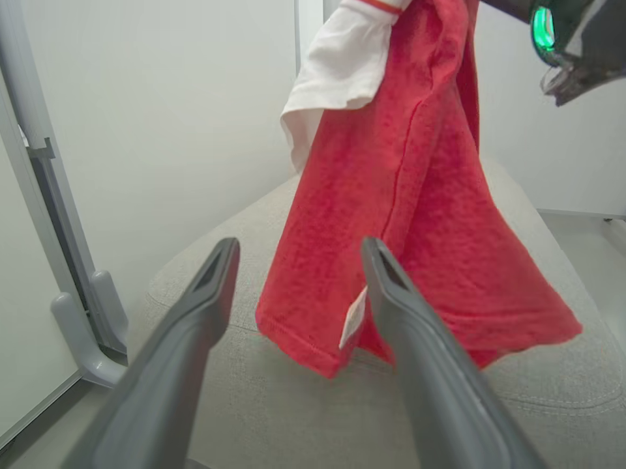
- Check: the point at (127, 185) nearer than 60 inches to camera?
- yep
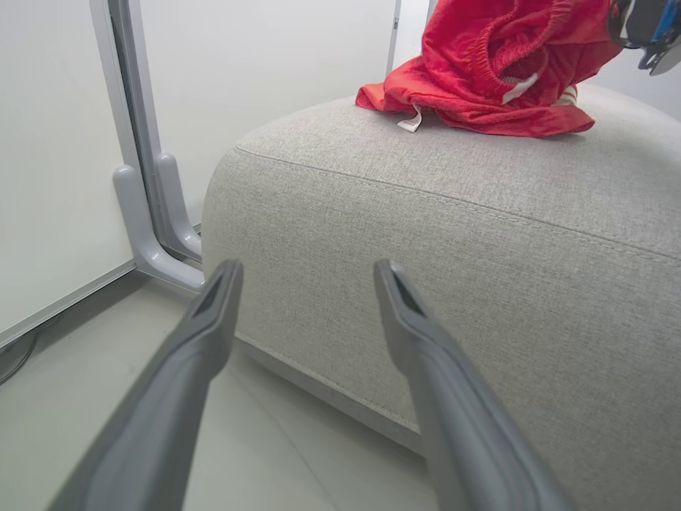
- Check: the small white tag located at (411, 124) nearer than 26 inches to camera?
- yep
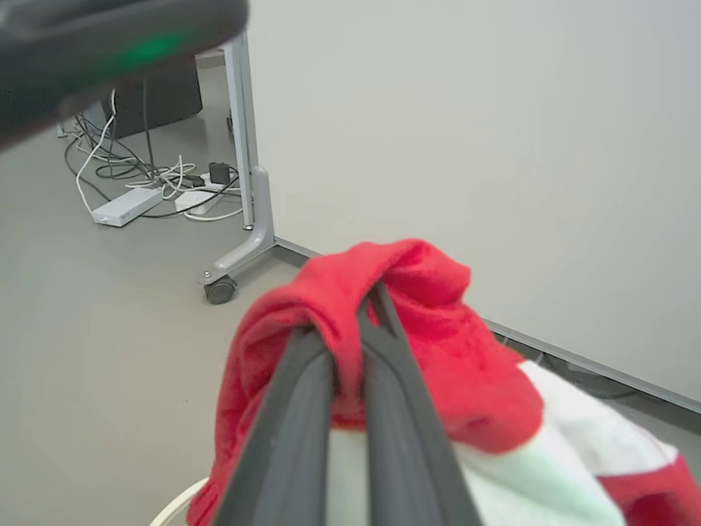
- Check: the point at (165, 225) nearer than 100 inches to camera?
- yep
